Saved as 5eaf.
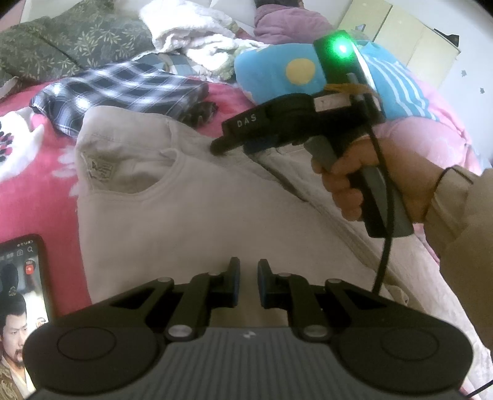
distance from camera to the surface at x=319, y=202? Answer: about 24.2 cm
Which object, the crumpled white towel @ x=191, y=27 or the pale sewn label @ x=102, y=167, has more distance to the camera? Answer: the crumpled white towel
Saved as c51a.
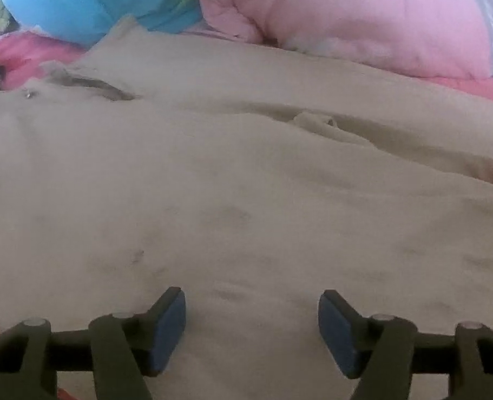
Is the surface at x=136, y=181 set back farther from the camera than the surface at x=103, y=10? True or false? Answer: false
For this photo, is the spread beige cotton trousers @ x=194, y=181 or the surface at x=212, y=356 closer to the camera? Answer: the surface at x=212, y=356
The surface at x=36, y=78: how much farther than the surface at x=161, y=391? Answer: about 24.3 cm
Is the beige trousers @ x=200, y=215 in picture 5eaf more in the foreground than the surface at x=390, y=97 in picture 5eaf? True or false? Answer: true
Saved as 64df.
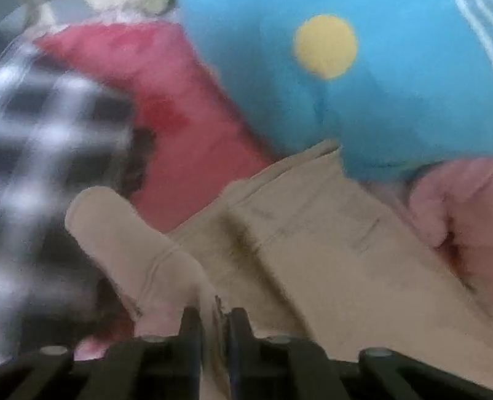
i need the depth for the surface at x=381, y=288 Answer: about 38.9 cm
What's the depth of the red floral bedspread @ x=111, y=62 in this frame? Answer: about 44.3 cm
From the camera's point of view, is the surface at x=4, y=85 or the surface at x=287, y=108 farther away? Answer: the surface at x=287, y=108
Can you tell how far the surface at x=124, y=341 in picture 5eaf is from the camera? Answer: about 5.0 cm
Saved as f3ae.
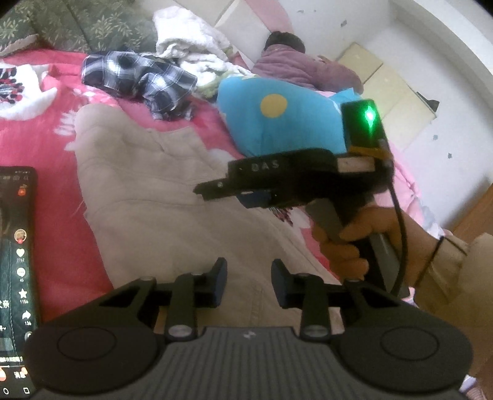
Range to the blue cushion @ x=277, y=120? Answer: about 43.7 cm
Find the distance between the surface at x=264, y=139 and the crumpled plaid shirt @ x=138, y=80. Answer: about 27.5 cm
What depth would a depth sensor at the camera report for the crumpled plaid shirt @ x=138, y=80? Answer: about 30.7 cm
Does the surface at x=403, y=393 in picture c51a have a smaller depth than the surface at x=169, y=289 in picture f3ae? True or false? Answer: true
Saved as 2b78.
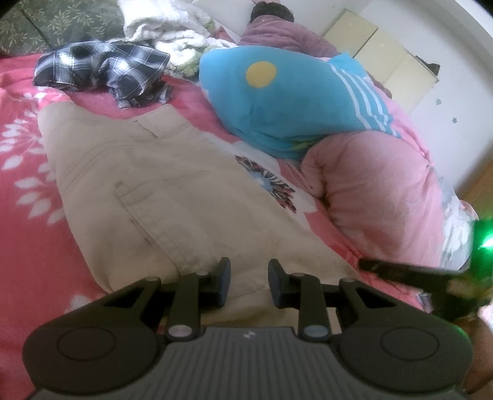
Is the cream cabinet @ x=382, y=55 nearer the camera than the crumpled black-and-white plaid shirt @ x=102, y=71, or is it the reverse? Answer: the crumpled black-and-white plaid shirt
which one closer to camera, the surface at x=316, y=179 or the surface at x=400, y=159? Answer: the surface at x=400, y=159
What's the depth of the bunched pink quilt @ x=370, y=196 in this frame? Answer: about 34.6 cm
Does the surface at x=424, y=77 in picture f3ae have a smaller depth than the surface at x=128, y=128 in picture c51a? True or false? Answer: false
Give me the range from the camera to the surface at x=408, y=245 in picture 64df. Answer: about 45.6 cm
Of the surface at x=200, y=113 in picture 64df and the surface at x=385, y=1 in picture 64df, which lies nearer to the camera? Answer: the surface at x=385, y=1 in picture 64df
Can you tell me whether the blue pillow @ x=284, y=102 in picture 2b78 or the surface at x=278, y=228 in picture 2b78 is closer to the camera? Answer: the surface at x=278, y=228 in picture 2b78
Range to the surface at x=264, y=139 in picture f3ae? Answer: about 46.0 cm
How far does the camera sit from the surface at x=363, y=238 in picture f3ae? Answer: about 17.3 cm
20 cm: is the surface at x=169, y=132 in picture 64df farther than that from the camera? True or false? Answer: true
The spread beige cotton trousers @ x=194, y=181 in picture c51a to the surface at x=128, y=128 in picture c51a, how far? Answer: about 7.6 cm
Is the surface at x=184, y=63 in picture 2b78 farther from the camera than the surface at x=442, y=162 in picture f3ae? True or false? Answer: false
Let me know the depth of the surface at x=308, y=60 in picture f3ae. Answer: about 86.4 cm
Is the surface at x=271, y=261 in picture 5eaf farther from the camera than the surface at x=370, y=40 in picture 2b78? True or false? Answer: false
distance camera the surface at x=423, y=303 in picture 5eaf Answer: about 21.7 cm
